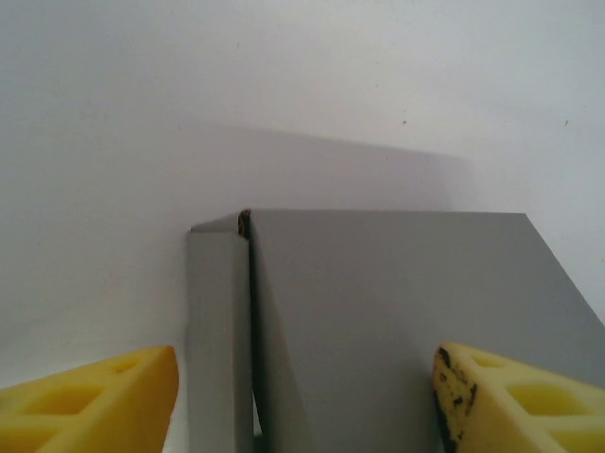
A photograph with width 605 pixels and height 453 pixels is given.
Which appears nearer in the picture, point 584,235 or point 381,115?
point 381,115

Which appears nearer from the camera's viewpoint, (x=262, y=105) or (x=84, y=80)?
(x=84, y=80)

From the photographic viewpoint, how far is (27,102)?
104 mm

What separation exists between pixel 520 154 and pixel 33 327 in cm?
28.1

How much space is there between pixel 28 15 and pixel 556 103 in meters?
0.323

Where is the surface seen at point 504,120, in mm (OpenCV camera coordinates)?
(133, -69, 239)

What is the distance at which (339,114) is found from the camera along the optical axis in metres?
0.165

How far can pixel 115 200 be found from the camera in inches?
4.59

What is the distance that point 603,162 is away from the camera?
12.97 inches

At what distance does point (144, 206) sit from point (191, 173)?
20 millimetres

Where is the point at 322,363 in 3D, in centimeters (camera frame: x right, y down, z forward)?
(0.6, 3.3, 9.0)

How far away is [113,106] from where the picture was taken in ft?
0.379

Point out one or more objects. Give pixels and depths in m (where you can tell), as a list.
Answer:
- box (397, 321): 0.106 m
- narrow folded strip (217, 330)

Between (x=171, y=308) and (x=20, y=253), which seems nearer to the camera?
(x=20, y=253)

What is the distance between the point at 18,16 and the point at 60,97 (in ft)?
0.074

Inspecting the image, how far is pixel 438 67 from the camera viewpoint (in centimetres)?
20.1

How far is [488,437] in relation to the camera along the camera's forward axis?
6.8 cm

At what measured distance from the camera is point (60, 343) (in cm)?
10.9
